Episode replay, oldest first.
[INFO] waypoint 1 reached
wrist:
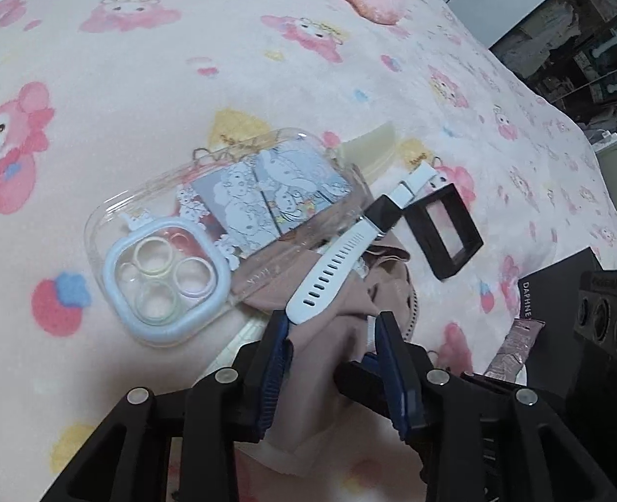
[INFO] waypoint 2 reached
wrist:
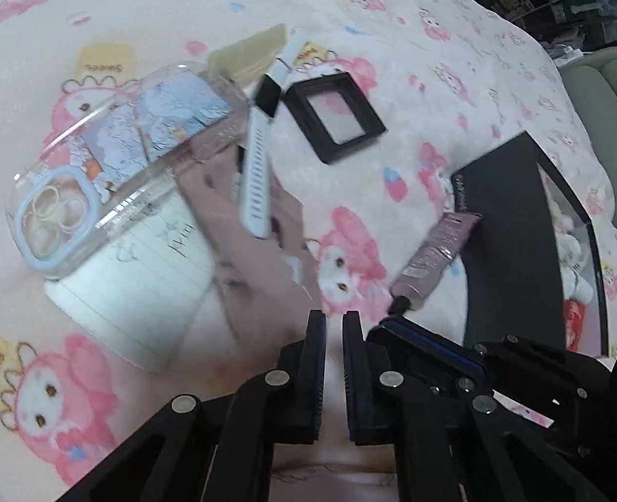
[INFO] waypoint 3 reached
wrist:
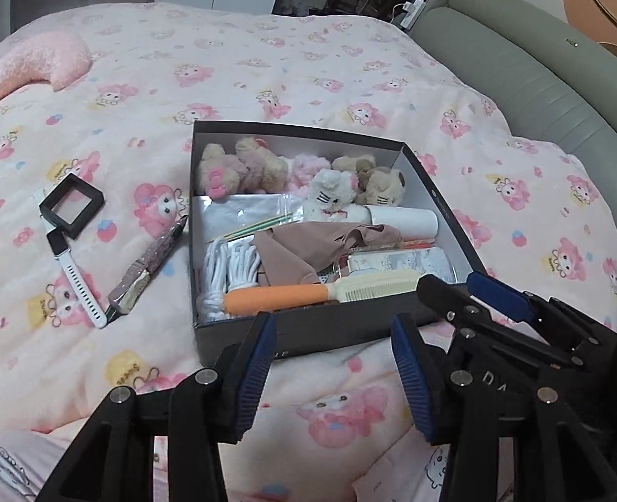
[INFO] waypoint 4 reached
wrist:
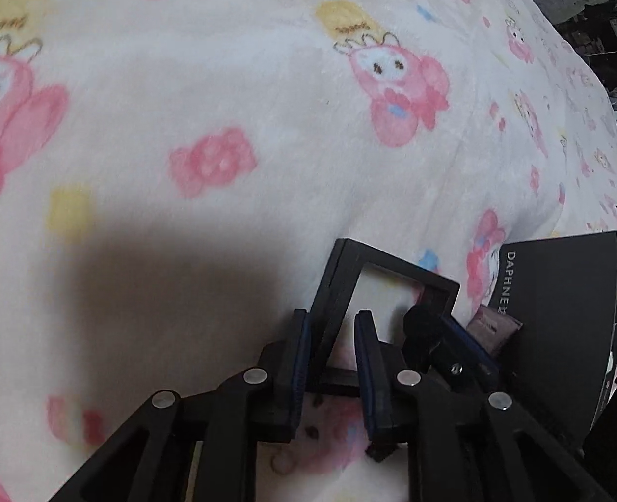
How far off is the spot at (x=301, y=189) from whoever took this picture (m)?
0.121m.

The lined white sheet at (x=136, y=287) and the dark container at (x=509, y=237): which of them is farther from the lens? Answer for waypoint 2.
The dark container.

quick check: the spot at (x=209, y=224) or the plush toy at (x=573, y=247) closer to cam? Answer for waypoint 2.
The spot at (x=209, y=224).

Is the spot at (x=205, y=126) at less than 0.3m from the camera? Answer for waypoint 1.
Yes.

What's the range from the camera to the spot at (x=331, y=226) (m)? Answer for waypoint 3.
0.311m.

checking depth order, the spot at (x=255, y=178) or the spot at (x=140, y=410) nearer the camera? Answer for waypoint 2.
The spot at (x=140, y=410).

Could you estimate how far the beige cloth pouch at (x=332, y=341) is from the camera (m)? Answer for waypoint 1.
0.147m.

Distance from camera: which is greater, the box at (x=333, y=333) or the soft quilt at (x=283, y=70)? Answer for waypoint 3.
The soft quilt.

